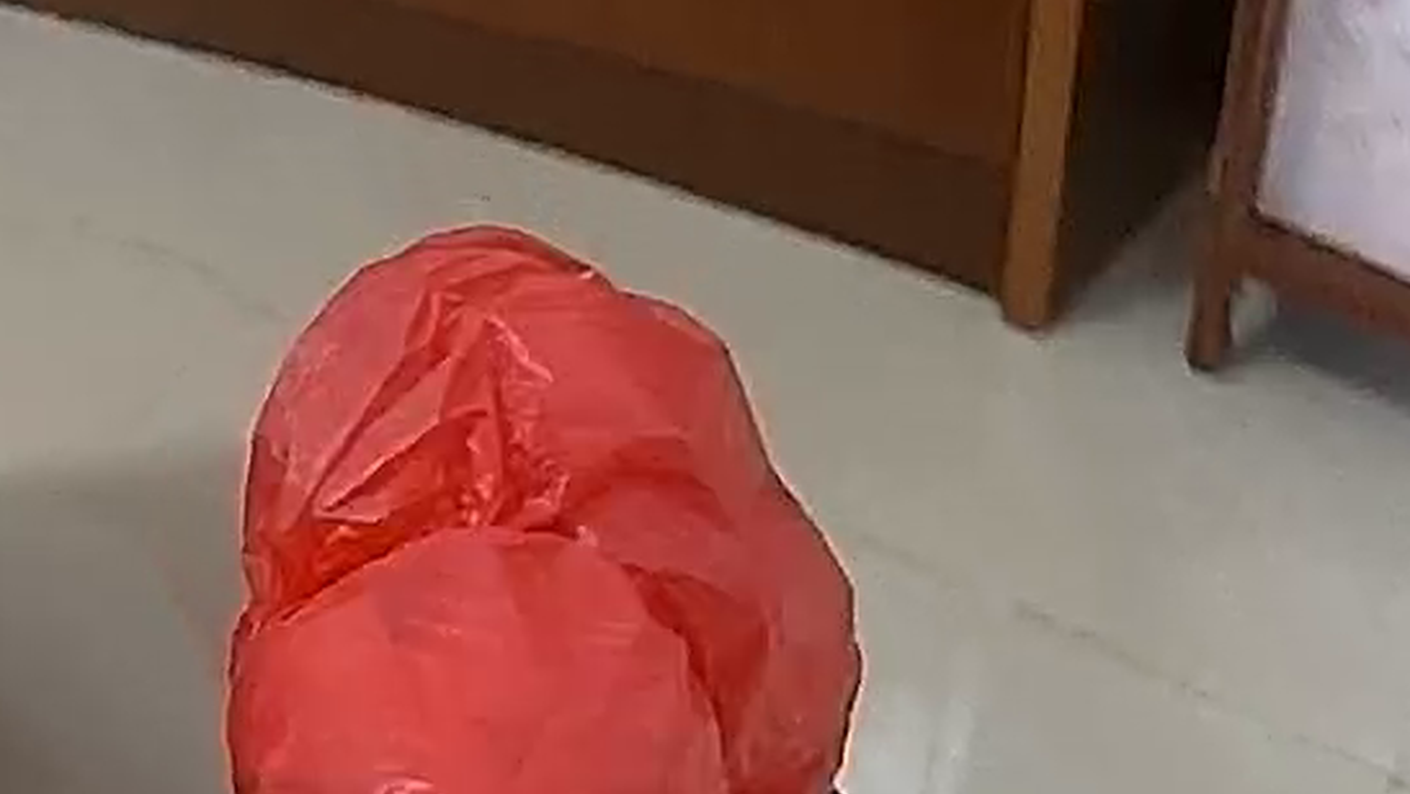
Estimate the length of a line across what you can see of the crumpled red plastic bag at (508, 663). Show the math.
True size ≈ 5.8 cm
Edges: (224, 681), (857, 642)
Size in pixels = √((857 − 224)² + (681 − 642)²) = 634 px
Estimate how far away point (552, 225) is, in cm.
113.2
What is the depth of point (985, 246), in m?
0.995
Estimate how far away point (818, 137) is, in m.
1.035
